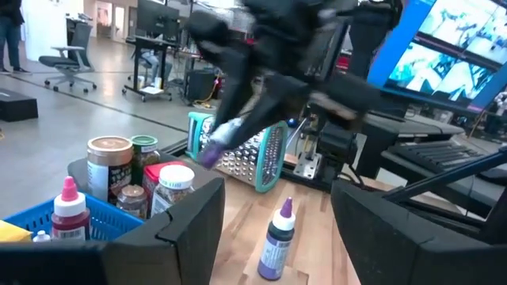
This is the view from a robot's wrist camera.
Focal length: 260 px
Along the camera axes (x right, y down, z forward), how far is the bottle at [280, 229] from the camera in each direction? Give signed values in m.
[0.031, 0.106, 0.319]
